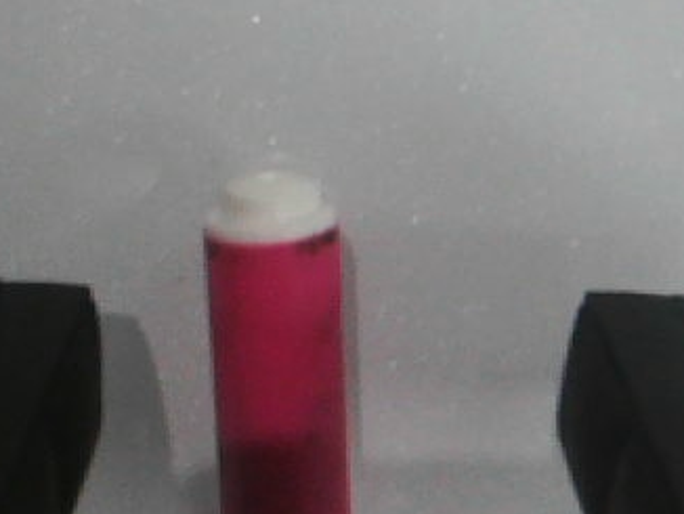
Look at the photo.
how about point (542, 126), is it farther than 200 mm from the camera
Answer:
No.
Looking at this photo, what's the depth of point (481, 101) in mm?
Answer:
Roughly 123 mm.
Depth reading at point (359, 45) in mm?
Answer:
Roughly 122 mm.
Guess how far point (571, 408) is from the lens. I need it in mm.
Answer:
Roughly 111 mm.
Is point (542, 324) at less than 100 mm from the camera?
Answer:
No.
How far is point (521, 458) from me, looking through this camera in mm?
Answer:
Roughly 134 mm.
